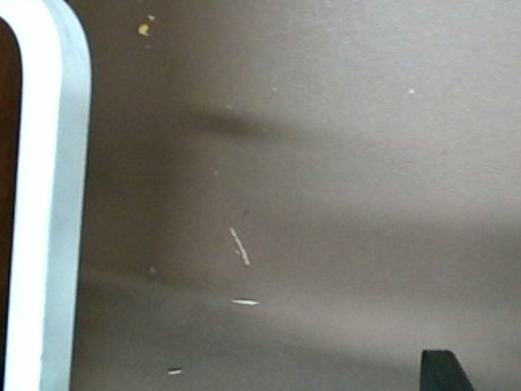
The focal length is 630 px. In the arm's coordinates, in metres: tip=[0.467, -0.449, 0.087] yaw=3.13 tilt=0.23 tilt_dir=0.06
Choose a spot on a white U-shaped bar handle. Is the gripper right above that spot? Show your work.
White U-shaped bar handle: at (45, 217)
Spot straight below the gripper: (306, 253)
Error right in the image: about -0.018 m
Error up in the image: about 0.052 m
Image right, in the arm's axes = (cos(yaw), sin(yaw)) = (cos(3.13), sin(3.13)) = (-1.000, 0.012)
Image up, in the arm's axes = (-sin(yaw), cos(yaw)) = (-0.012, -1.000)
Move = error right * image right + error up * image up = -0.018 * (-1.000, 0.012) + 0.052 * (-0.012, -1.000) = (0.017, -0.052) m
Target = tip + move = (0.467, -0.449) + (0.017, -0.052) = (0.484, -0.501) m
Length of the move = sqrt(0.017^2 + (-0.052)^2) = 0.055 m
Lined up (within 0.02 m)? 0.055 >= 0.02, so no
